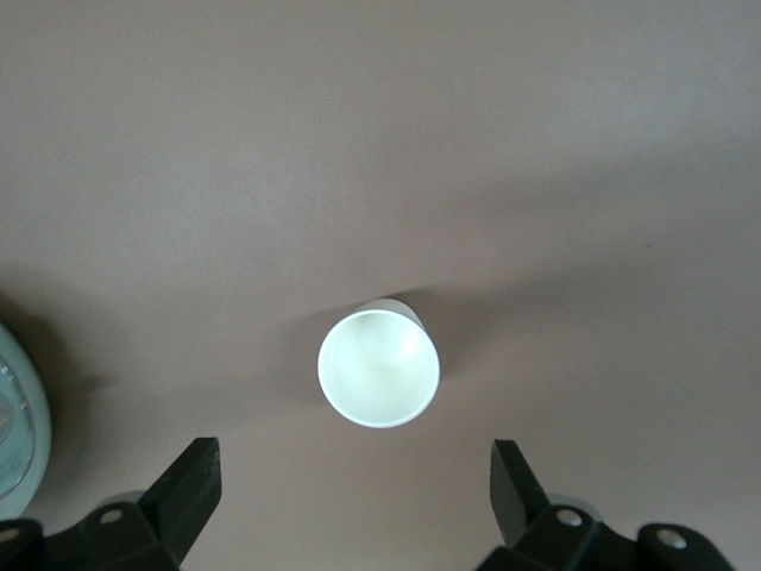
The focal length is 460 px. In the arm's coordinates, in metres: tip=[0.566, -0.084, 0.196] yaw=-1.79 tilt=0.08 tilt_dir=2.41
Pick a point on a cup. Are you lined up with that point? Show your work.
Cup: at (378, 369)
Where the gripper would land: (381, 331)
Gap right in the image ≈ -0.002 m
Gap up in the image ≈ -0.028 m
Image right, in the arm's axes = (cos(yaw), sin(yaw)) = (cos(-1.79), sin(-1.79)) = (-0.217, -0.976)
Image up, in the arm's axes = (-sin(yaw), cos(yaw)) = (0.976, -0.217)
Move = gap right × image right + gap up × image up = -0.002 × (-0.217, -0.976) + (-0.028) × (0.976, -0.217) = (-0.027, 0.008) m
Target = tip + move = (0.566, -0.084) + (-0.027, 0.008) = (0.539, -0.076) m
Distance to move = √((-0.027)² + 0.008²) = 0.028 m
Lined up (within 0.02 m)? 0.028 ≥ 0.02, so no
